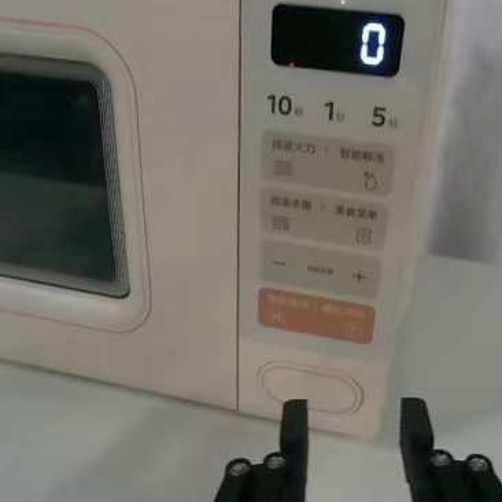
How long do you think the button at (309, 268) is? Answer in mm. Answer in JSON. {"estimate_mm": 58}
